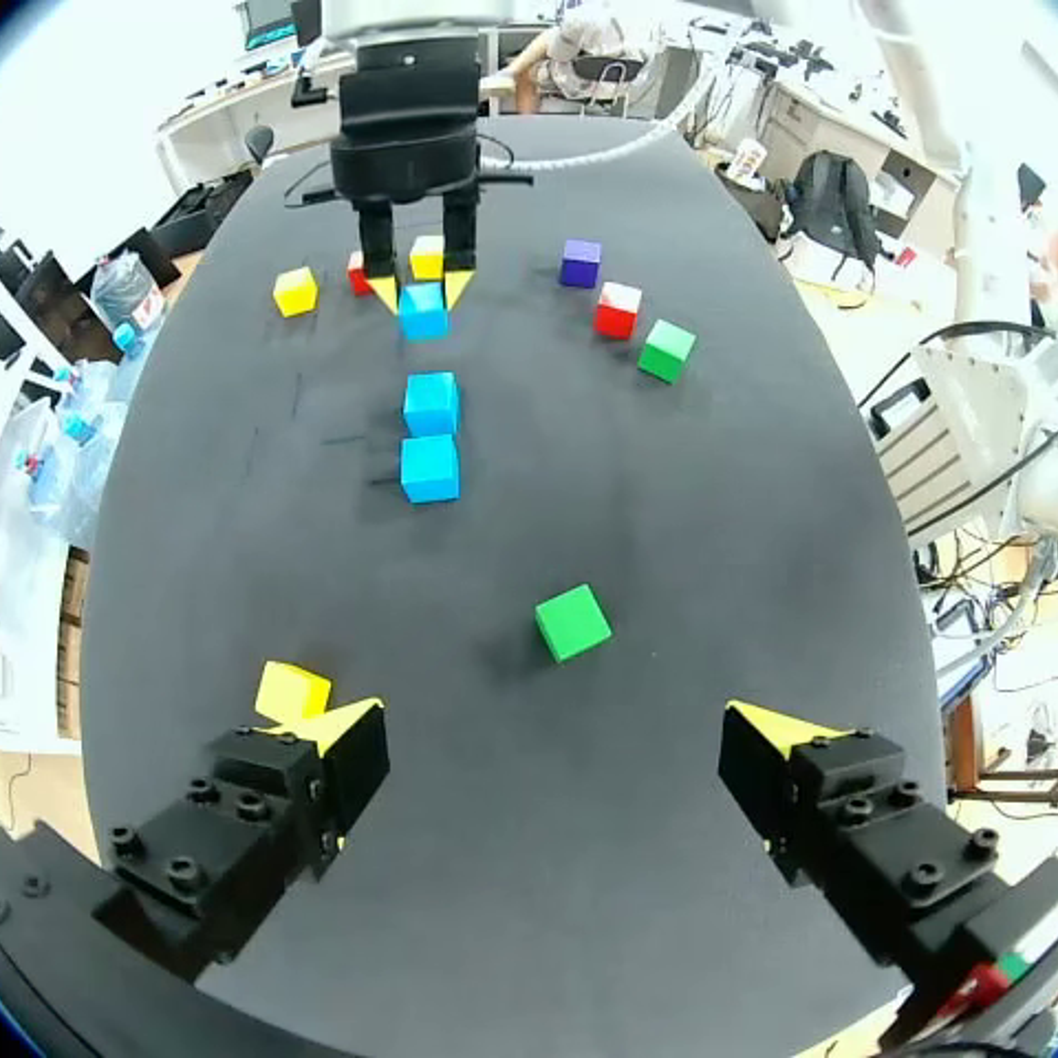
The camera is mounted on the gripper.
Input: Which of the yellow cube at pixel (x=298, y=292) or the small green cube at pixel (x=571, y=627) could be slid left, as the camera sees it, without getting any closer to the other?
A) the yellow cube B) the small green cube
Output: A)
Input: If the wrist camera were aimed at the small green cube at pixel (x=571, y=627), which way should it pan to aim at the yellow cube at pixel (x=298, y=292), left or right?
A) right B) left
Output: B)
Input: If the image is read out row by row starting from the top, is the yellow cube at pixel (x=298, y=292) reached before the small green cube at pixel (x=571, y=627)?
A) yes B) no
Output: A)
